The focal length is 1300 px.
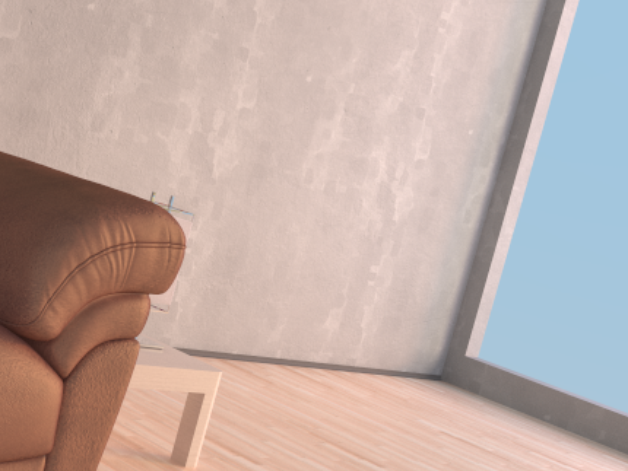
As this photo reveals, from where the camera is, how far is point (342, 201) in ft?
16.6

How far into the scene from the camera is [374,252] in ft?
17.3

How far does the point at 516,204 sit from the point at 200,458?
2874mm

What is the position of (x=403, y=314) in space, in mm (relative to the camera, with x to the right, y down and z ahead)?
(367, 327, 5509)

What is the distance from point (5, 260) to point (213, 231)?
8.76 ft

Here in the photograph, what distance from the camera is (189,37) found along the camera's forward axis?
14.0 feet

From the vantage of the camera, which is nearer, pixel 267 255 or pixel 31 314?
pixel 31 314

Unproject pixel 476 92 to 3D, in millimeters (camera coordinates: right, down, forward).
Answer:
(670, -597, 5509)

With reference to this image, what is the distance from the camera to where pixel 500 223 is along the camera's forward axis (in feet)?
18.8

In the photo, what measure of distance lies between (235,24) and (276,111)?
0.40m

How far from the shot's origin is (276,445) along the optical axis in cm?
360

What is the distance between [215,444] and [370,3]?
210cm

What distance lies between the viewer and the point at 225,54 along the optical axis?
4.41 meters

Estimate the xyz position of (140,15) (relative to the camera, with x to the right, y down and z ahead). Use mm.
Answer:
(-552, -707, 4098)

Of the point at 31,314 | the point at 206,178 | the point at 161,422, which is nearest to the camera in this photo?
the point at 31,314

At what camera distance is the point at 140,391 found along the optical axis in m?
3.78

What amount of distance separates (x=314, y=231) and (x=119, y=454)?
2065 millimetres

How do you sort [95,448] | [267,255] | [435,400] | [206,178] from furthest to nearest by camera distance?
[435,400] > [267,255] > [206,178] > [95,448]

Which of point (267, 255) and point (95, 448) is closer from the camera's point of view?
point (95, 448)

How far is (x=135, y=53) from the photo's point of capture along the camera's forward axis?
412cm

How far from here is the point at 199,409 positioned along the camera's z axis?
3084 millimetres

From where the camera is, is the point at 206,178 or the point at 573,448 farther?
the point at 573,448

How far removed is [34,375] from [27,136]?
2.12 meters
